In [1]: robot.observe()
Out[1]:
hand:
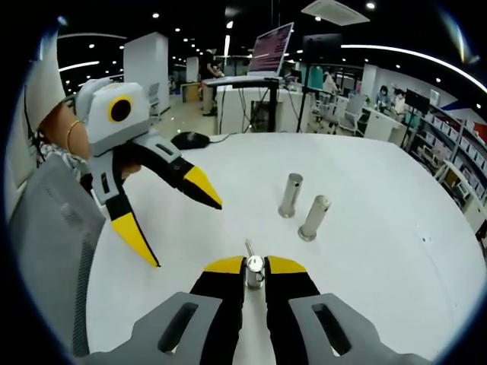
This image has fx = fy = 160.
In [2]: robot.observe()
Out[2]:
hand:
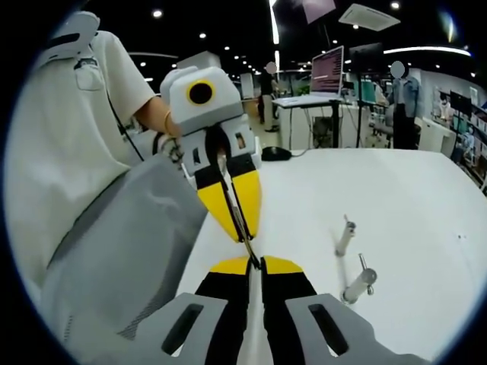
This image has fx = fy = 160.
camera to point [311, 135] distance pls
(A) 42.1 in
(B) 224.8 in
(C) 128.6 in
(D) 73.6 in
D
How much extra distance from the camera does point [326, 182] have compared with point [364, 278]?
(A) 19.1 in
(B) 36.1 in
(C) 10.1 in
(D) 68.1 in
C
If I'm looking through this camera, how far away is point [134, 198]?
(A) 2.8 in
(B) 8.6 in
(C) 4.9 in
B
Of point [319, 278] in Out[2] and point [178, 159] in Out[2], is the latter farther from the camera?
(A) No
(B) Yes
B
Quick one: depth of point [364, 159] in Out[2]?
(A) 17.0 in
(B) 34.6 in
A
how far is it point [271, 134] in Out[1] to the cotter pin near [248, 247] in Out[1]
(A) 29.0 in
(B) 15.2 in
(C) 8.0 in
B
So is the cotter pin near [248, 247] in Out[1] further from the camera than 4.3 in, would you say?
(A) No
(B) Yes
B
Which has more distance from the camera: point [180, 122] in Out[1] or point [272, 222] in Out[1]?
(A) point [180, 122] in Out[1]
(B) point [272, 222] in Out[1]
A
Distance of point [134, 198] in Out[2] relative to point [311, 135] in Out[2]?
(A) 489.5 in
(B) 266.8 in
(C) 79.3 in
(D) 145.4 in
C
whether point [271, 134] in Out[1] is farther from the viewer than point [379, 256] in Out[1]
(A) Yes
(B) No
A
